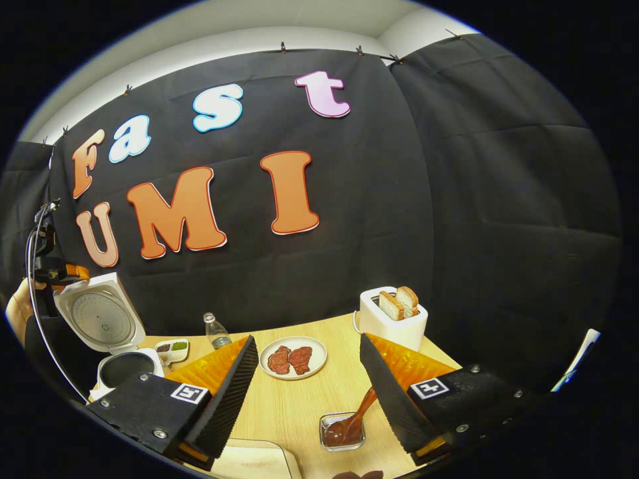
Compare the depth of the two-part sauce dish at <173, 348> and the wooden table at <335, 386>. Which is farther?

the two-part sauce dish

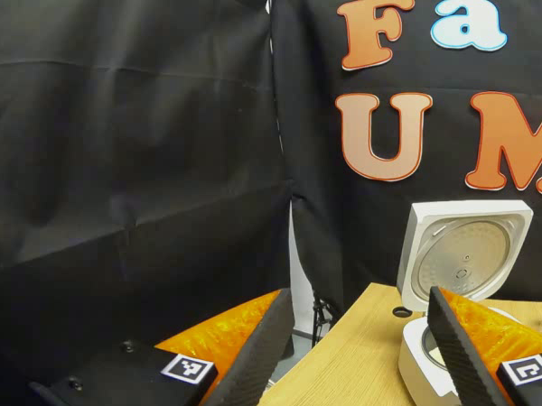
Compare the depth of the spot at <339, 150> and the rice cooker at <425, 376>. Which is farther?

the spot at <339, 150>

